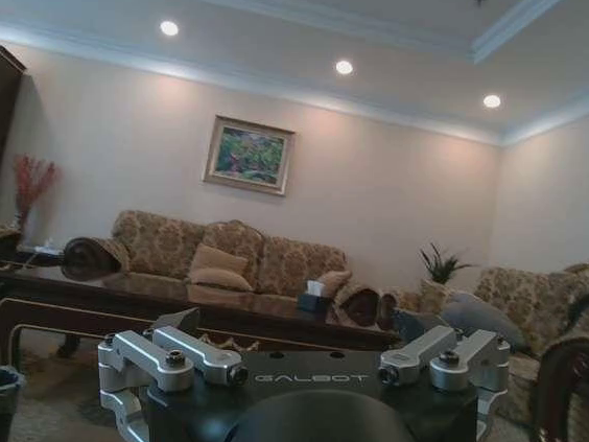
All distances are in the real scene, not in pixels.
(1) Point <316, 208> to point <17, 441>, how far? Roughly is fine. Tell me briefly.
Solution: Just about 3.1 meters.
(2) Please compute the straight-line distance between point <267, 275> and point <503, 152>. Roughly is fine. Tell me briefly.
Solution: Just about 2.9 meters.
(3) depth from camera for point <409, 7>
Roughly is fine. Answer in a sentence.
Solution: Point <409, 7> sits about 2.9 meters away.
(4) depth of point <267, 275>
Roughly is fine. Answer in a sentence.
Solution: I'd estimate 3.5 meters.
